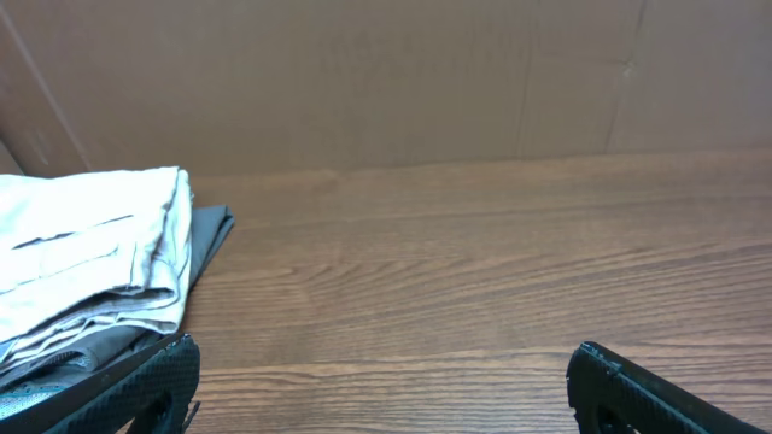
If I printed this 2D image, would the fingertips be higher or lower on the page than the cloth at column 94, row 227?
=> Lower.
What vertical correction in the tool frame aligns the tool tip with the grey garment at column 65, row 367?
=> Down by 135 millimeters.
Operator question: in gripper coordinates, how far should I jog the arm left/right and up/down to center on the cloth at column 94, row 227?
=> Left by 266 millimeters, down by 91 millimeters.
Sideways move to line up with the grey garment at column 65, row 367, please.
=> Left by 218 millimeters.
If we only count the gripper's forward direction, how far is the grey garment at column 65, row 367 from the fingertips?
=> 121 millimeters.
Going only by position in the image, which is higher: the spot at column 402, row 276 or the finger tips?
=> The spot at column 402, row 276.
